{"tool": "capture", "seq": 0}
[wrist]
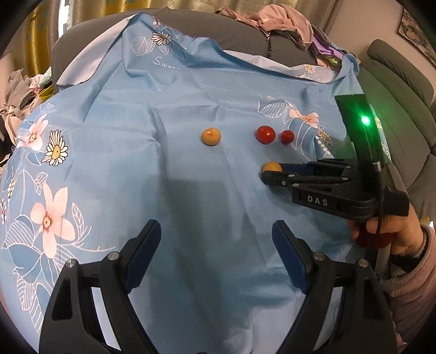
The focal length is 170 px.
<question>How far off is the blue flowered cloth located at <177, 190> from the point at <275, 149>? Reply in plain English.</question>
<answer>approx 17.4 centimeters</answer>
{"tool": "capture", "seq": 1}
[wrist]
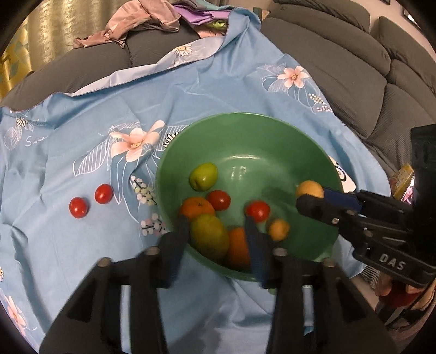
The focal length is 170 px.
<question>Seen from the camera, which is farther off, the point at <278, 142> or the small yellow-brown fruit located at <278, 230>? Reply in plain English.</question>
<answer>The point at <278, 142>, by depth.</answer>
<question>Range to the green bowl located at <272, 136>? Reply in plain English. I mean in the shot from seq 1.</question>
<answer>Close to 23.0 centimeters.</answer>
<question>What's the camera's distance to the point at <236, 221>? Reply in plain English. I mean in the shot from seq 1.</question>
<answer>About 20.2 centimeters.</answer>
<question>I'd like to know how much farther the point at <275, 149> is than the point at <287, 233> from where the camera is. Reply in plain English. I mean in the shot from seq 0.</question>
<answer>That's about 17.4 centimeters.</answer>
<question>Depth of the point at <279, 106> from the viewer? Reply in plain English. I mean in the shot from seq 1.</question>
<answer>Close to 42.0 centimeters.</answer>
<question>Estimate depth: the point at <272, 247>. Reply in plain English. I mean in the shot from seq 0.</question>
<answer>Approximately 16.7 centimeters.</answer>
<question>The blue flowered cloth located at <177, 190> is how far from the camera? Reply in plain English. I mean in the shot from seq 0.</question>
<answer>Depth: 18.2 centimeters.</answer>
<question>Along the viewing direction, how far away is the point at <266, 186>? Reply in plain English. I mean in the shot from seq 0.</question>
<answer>Roughly 21.5 centimeters.</answer>
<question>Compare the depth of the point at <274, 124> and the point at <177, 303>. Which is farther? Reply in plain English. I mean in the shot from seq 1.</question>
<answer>The point at <274, 124> is further away.</answer>
